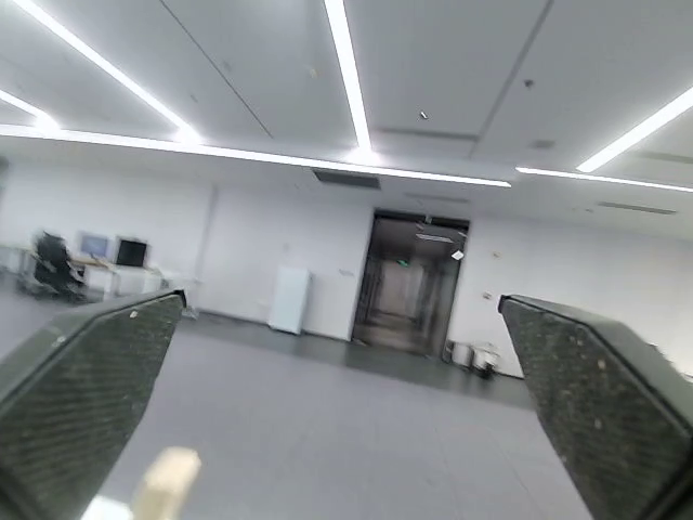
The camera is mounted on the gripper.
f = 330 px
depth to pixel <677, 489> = 58 mm
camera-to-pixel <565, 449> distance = 78 mm
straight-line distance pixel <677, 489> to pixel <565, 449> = 22 mm
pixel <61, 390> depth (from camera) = 68 mm
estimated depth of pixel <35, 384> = 64 mm
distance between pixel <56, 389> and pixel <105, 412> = 12 mm
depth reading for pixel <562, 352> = 76 mm
